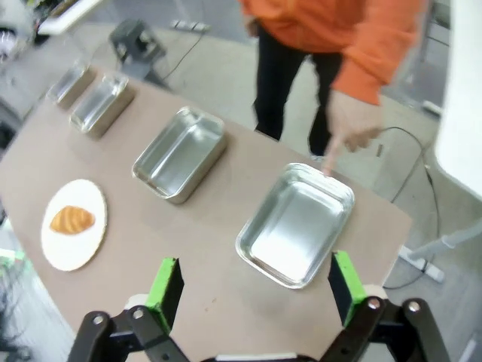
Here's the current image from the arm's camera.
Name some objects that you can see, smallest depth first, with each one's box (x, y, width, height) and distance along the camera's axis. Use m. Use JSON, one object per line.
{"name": "rectangular metal tray", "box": [236, 164, 119, 125], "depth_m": 0.461}
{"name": "croissant", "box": [50, 206, 45, 29], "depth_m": 0.514}
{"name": "white plate", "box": [41, 179, 66, 93], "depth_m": 0.519}
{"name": "rectangular metal tray", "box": [133, 107, 94, 97], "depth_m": 0.565}
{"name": "rectangular metal tray", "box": [70, 75, 66, 64], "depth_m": 0.701}
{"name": "rectangular metal tray", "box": [47, 63, 49, 47], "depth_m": 0.728}
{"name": "white power strip", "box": [398, 246, 47, 37], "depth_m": 1.051}
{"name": "white power strip", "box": [422, 100, 21, 16], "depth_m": 1.427}
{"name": "white power strip", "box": [171, 20, 39, 13], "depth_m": 2.288}

